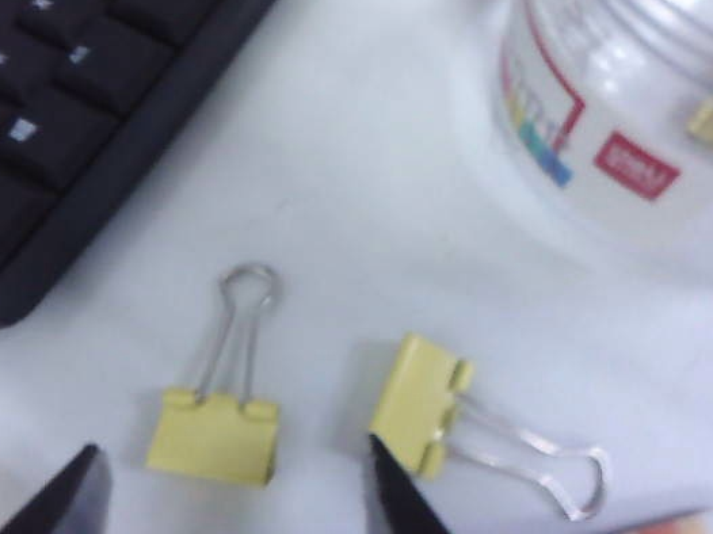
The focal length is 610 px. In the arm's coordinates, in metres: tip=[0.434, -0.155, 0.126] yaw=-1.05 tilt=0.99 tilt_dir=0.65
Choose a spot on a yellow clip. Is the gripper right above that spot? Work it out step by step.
Yellow clip: at (210, 435)
Spot straight below the gripper: (281, 474)
Gap right in the image ≈ -0.014 m
Gap up in the image ≈ 0.007 m
Image right, in the arm's axes = (cos(yaw), sin(yaw)) = (cos(-1.05), sin(-1.05)) = (0.498, -0.867)
Image up, in the arm's axes = (-sin(yaw), cos(yaw)) = (0.867, 0.498)
Move = gap right × image right + gap up × image up = -0.014 × (0.498, -0.867) + 0.007 × (0.867, 0.498) = (-0.001, 0.016) m
Goal = tip + move = (0.434, -0.155) + (-0.001, 0.016) = (0.433, -0.139) m
Distance to move = √((-0.001)² + 0.016²) = 0.016 m
Lined up (within 0.02 m)? 0.016 < 0.02, so yes
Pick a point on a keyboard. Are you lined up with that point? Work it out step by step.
Keyboard: at (42, 29)
Spot straight below the gripper: (281, 474)
Gap right in the image ≈ -0.061 m
Gap up in the image ≈ 0.105 m
Image right, in the arm's axes = (cos(yaw), sin(yaw)) = (cos(-1.05), sin(-1.05)) = (0.498, -0.867)
Image up, in the arm's axes = (-sin(yaw), cos(yaw)) = (0.867, 0.498)
Move = gap right × image right + gap up × image up = -0.061 × (0.498, -0.867) + 0.105 × (0.867, 0.498) = (0.061, 0.105) m
Goal = tip + move = (0.434, -0.155) + (0.061, 0.105) = (0.495, -0.050) m
Distance to move = √(0.061² + 0.105²) = 0.121 m
Lined up (within 0.02 m)? 0.121 ≥ 0.02, so no
